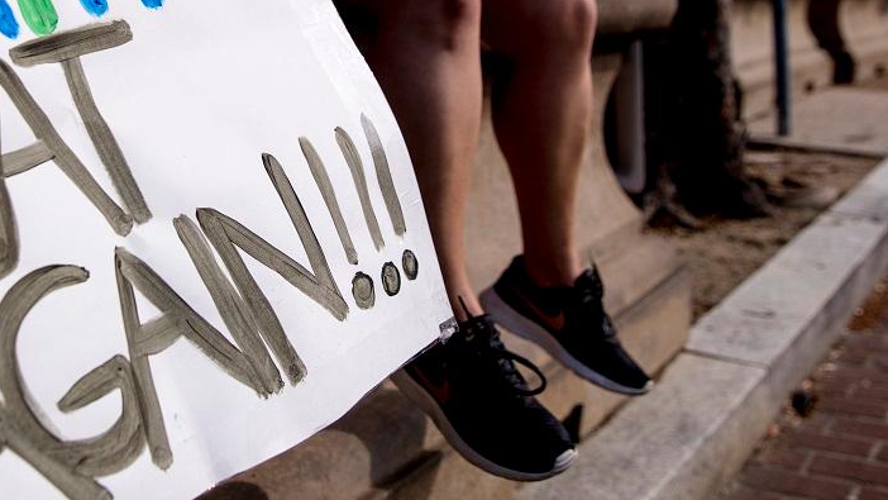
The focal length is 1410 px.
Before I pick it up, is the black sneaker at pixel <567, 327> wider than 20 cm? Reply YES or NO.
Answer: NO.
